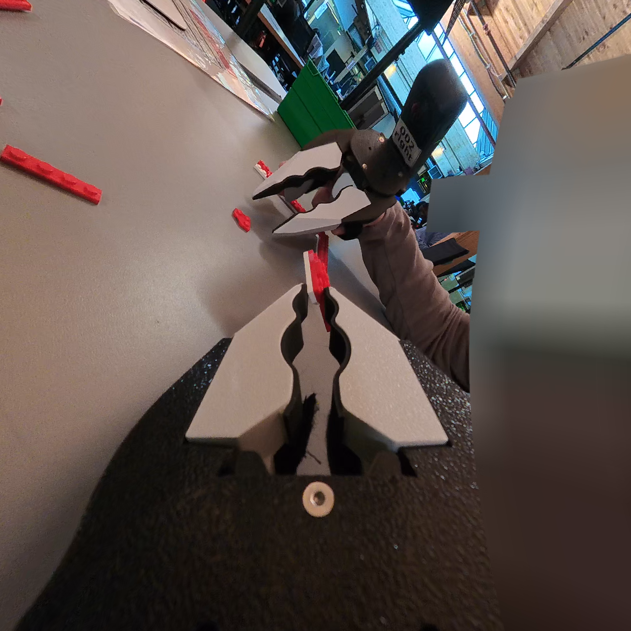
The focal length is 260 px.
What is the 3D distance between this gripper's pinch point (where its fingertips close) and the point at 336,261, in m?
0.24

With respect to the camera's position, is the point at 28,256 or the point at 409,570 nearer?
the point at 409,570

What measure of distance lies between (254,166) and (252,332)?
0.28m

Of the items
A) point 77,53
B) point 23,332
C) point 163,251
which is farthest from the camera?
point 77,53

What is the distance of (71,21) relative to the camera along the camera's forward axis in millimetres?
182

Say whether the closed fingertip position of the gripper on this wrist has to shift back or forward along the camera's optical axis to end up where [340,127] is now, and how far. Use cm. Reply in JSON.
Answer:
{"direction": "forward", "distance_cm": 35.2}

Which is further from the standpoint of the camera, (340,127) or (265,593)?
(340,127)

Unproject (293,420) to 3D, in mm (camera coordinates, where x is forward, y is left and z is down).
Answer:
(75, 6, 29)

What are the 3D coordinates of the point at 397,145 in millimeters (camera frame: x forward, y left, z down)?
(275, -85, -177)

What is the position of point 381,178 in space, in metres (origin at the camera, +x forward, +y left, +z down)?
(0.268, -0.067, -0.139)

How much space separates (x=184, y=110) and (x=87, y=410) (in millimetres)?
272

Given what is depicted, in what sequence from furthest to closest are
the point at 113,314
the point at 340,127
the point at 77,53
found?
1. the point at 340,127
2. the point at 77,53
3. the point at 113,314

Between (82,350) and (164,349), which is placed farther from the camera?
(164,349)

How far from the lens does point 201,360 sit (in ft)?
0.28

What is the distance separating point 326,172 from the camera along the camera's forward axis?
10.17 inches

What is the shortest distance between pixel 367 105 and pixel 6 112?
6.882 ft

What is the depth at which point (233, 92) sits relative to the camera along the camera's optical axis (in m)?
0.38

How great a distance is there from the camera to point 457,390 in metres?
0.08

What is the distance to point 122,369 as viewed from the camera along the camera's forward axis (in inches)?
4.15

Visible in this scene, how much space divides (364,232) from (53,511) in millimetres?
328

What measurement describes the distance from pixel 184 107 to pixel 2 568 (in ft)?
1.04

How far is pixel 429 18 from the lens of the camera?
59.3cm

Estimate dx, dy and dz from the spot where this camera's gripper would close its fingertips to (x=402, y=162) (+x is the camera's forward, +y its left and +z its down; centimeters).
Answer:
(12.8, -9.2, -14.7)

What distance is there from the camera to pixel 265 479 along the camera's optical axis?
53 millimetres

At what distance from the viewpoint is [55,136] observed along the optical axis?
0.13 m

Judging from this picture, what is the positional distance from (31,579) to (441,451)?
108mm

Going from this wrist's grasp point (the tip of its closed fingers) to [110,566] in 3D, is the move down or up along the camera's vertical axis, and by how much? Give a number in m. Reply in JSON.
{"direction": "down", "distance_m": 0.055}
